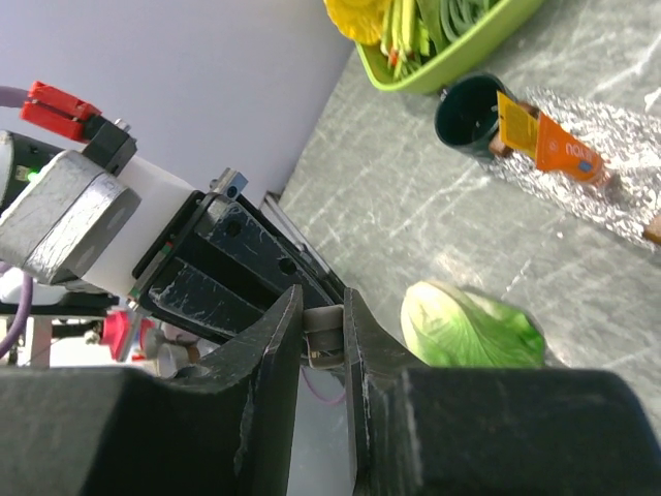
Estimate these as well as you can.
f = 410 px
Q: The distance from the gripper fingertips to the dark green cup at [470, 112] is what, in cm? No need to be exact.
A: 45 centimetres
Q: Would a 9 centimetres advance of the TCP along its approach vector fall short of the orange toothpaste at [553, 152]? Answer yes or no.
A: Yes
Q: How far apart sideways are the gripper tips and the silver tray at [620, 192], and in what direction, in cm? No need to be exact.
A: Right 30 centimetres
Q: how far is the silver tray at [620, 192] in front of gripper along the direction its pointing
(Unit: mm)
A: 231 millimetres
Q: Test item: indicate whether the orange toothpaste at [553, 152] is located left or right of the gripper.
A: Right
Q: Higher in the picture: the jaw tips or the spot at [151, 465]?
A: The jaw tips
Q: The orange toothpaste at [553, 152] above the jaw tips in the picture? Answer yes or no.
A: Yes
